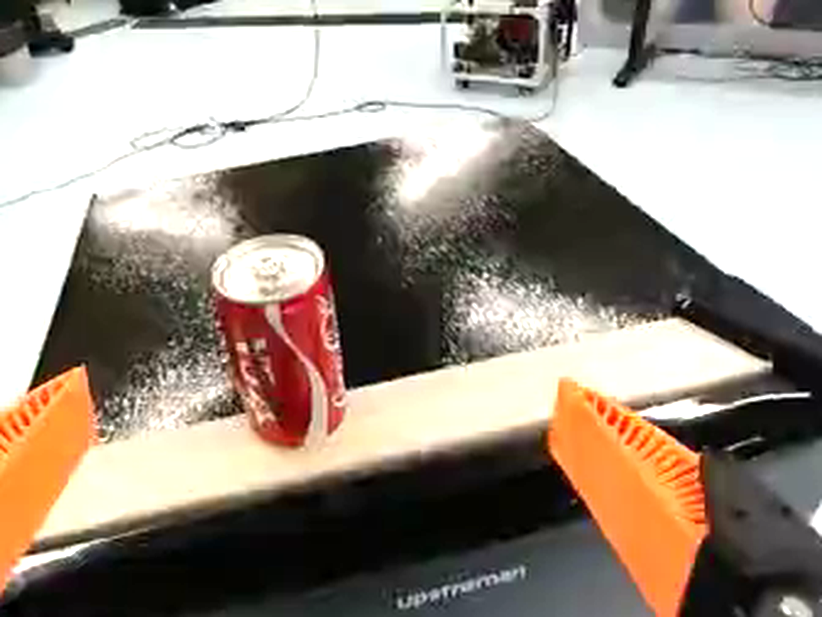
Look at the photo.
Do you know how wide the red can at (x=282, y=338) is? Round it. 2 in.
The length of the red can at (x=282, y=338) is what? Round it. 4 in.
